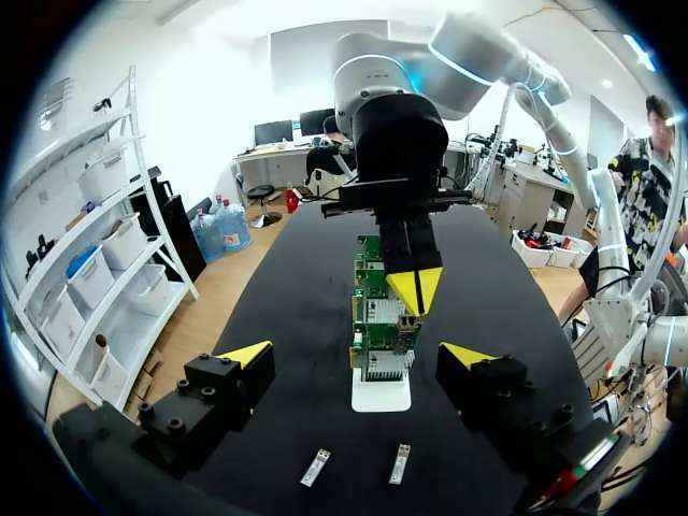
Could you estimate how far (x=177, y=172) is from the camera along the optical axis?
1521mm

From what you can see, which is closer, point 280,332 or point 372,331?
point 372,331

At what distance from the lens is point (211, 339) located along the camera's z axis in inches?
45.40

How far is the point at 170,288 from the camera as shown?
1176mm

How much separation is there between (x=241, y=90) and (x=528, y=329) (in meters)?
3.519

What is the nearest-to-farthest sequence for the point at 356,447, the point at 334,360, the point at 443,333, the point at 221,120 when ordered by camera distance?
the point at 356,447, the point at 334,360, the point at 443,333, the point at 221,120

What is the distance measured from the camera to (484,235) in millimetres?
595

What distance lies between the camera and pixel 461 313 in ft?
1.255

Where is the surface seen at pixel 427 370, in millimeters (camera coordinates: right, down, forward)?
(108, 160, 299)

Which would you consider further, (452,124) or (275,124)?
(275,124)

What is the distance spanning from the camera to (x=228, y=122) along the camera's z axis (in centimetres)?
206.3

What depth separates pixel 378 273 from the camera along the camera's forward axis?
0.841ft

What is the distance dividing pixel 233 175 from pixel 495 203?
3.349 m

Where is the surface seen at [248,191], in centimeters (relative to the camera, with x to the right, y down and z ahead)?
(-114.1, -76.6, 217.0)

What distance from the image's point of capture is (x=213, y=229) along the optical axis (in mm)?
1701

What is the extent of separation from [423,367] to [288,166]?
10.469ft

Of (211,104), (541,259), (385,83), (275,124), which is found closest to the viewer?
(385,83)

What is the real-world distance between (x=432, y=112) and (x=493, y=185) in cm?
281.4

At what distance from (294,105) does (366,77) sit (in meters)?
3.163

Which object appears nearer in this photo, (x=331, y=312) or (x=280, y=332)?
(x=280, y=332)

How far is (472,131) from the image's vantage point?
2.337 m

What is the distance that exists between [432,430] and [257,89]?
374.3cm

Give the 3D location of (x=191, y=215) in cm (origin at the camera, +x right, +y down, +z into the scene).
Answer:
(-158.0, -46.0, 175.0)
